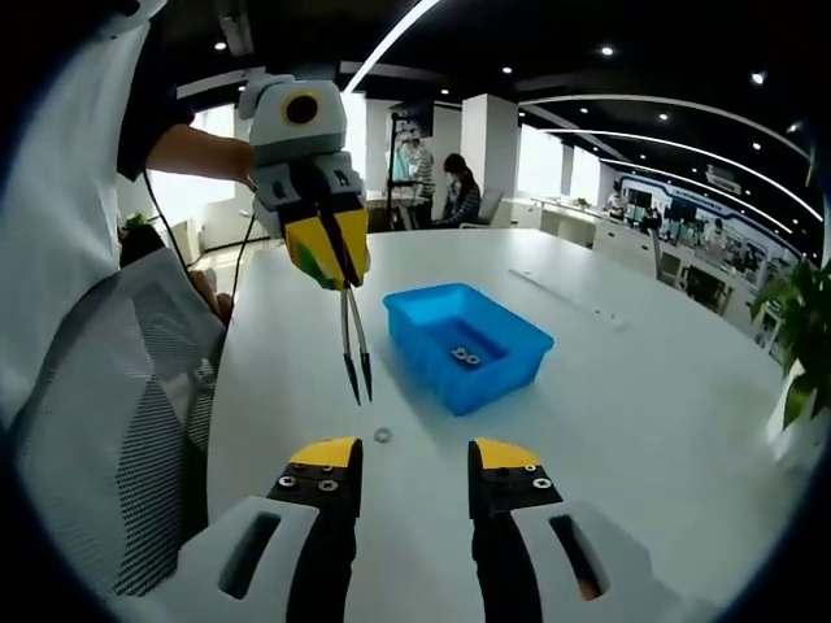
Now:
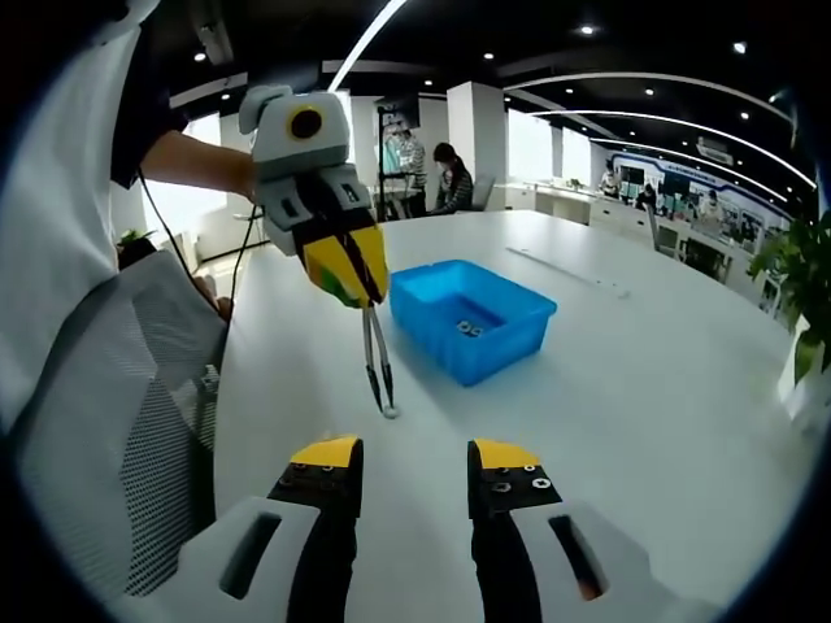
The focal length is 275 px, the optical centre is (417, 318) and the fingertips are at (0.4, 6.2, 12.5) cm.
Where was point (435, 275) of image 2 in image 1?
[436, 299]
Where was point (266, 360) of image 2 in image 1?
[263, 368]
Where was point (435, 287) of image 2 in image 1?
[435, 310]
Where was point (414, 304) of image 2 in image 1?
[413, 326]
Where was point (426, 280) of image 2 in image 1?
[427, 303]
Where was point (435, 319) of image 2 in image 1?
[432, 344]
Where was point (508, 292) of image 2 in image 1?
[507, 322]
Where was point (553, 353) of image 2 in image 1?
[548, 385]
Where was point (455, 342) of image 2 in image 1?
[450, 369]
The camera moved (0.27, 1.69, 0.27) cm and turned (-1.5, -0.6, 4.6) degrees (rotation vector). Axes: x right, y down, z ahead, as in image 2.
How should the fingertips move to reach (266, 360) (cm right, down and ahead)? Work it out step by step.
Match in image 1: (263, 368)
Lens distortion: too large to triangulate
Estimated depth ≈ 27.1 cm
Right of the camera ≈ -16.7 cm
Down from the camera ≈ 4.7 cm
From the fingertips = (right, down, depth) − fingertips = (-16.7, 4.7, 27.1) − (0.4, 6.2, 12.5) = (-17.1, -1.5, 14.6) cm
Between the fingers? no
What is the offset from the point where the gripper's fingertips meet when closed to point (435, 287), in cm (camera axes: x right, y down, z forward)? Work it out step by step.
Match in image 1: (435, 310)
Lens distortion: too large to triangulate
Estimated depth ≈ 36.1 cm
Right of the camera = (x − centre x) × depth ÷ focal length = (435 − 417) × 36.1 ÷ 275 = 2.4 cm
Down from the camera = (y − centre y) × depth ÷ focal length = (287 − 318) × 36.1 ÷ 275 = -4.1 cm
From the fingertips = (right, down, depth) − fingertips = (2.4, -4.1, 36.1) − (0.4, 6.2, 12.5) = (2.0, -10.3, 23.6) cm
Between the fingers? no
